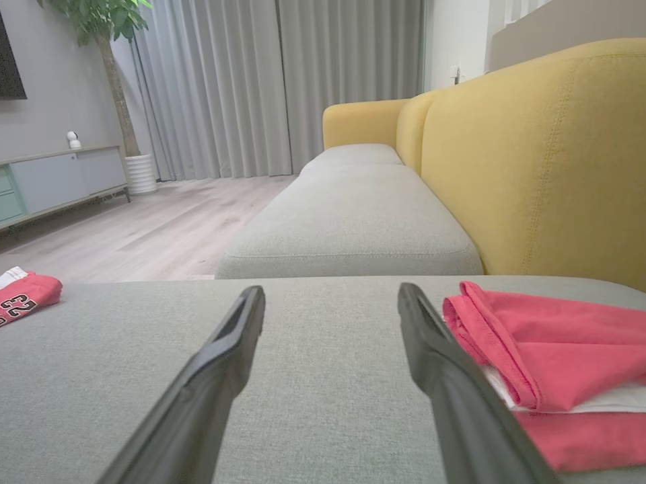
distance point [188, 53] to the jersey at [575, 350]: 4.28 meters
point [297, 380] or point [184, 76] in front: Point [297, 380]
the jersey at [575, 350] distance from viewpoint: 0.24 meters
